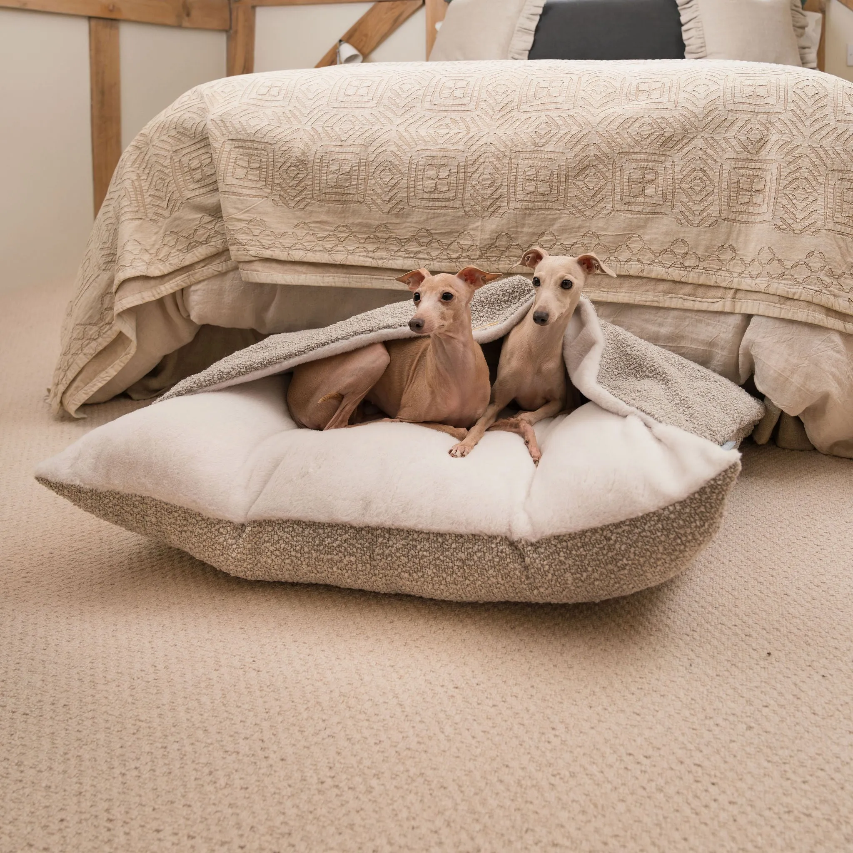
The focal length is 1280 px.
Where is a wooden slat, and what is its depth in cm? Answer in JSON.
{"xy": [104, 103], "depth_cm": 396.8}
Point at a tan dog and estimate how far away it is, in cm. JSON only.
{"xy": [407, 366], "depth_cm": 200.4}
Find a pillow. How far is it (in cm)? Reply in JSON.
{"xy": [415, 486], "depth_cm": 175.3}
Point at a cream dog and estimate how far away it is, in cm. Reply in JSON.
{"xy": [537, 350], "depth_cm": 198.7}
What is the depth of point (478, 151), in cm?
220.2
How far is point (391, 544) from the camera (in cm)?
174.0
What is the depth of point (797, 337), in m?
2.103
